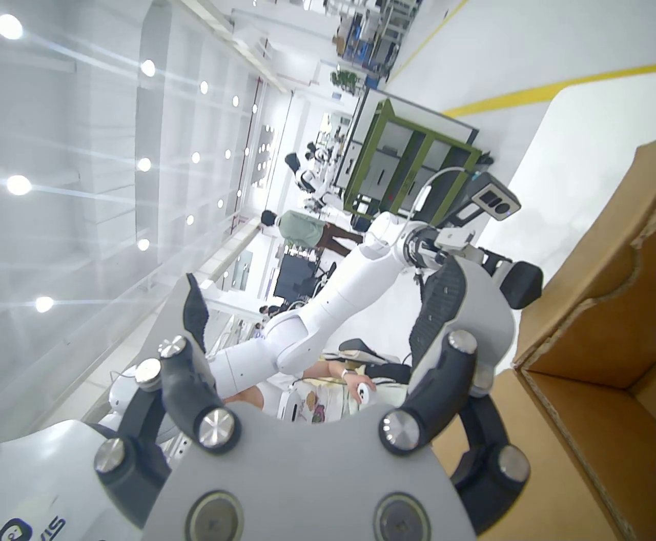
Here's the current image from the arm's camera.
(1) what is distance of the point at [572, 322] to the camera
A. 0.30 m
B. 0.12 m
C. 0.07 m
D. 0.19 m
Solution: D. 0.19 m
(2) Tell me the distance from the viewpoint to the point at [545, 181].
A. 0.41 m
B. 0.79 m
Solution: A. 0.41 m
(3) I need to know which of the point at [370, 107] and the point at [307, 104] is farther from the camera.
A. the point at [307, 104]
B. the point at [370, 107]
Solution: A. the point at [307, 104]
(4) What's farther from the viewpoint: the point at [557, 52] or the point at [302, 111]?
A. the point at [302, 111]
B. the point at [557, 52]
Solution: A. the point at [302, 111]
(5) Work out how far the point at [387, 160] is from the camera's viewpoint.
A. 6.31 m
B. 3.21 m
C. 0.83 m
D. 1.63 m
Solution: D. 1.63 m
